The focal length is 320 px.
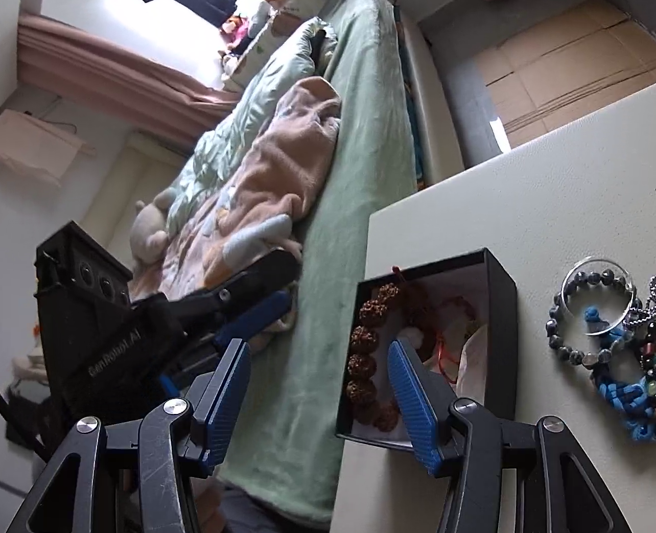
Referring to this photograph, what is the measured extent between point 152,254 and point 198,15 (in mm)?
1614

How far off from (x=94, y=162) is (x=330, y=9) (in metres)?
1.928

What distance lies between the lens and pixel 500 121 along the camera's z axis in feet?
2.488

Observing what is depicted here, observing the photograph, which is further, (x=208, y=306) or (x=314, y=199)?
(x=314, y=199)

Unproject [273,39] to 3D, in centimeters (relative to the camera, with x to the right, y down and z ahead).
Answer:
(-28.7, -123.1, 136.7)

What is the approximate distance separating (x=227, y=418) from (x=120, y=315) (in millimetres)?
134

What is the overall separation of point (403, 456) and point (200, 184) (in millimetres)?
1181

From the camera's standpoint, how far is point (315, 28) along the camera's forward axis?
0.808 metres

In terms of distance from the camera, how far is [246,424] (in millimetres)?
375

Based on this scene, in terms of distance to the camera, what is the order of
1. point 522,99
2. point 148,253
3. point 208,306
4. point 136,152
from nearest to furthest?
1. point 208,306
2. point 522,99
3. point 148,253
4. point 136,152

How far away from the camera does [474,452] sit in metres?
0.059

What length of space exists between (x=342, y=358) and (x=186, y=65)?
7.056 ft

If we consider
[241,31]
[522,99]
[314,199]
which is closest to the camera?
[314,199]

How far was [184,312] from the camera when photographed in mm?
111

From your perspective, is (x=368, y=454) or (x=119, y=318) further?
(x=368, y=454)

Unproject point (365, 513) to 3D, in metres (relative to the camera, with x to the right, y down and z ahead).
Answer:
(0.032, 0.195, 0.191)

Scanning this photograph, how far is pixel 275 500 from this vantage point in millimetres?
259

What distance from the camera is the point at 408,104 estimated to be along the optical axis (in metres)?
0.617

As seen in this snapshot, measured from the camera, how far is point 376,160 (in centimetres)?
41.3

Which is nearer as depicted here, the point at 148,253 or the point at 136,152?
the point at 148,253

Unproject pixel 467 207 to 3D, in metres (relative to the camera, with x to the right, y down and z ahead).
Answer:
(0.118, -0.049, 0.245)

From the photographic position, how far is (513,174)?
21.6 centimetres

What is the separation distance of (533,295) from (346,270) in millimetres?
206
